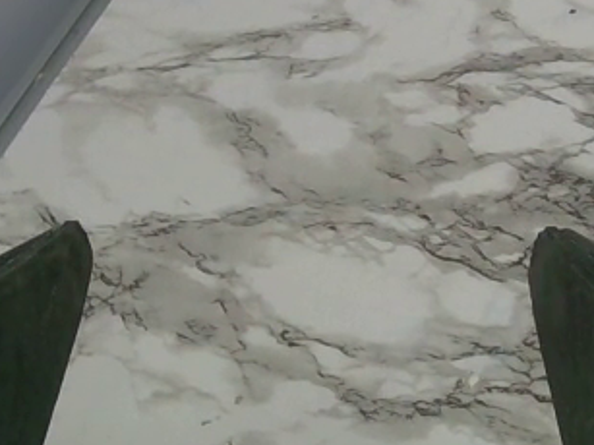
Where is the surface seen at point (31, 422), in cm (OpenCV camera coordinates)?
(-4.2, 3.2, 12.7)

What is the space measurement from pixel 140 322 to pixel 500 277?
0.480 feet

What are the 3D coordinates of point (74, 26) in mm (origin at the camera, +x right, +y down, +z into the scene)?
(-147, -130, 499)

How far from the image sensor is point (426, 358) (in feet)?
0.930

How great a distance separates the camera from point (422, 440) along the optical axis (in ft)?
0.863

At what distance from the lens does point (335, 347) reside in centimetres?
29.3

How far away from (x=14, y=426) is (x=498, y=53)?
335mm

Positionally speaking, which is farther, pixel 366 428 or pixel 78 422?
pixel 78 422

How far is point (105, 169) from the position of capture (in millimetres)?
382

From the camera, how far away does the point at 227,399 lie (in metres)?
0.286

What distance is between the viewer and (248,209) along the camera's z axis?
0.348 meters

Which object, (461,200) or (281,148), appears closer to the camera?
(461,200)

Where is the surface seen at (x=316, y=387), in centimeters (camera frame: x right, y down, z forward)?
(0.7, 6.0, 28.4)

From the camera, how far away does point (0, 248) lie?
1.172 feet

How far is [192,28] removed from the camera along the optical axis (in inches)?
18.00

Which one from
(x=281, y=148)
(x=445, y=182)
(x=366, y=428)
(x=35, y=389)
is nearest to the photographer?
(x=35, y=389)

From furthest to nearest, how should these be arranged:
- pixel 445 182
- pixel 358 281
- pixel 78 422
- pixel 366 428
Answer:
pixel 445 182, pixel 358 281, pixel 78 422, pixel 366 428

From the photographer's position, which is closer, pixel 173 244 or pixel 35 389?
pixel 35 389

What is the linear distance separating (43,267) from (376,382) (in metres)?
0.174

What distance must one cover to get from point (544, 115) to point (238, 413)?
0.656ft

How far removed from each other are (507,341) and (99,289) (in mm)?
170

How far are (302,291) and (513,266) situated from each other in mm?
86

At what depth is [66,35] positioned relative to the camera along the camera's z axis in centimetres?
49.4
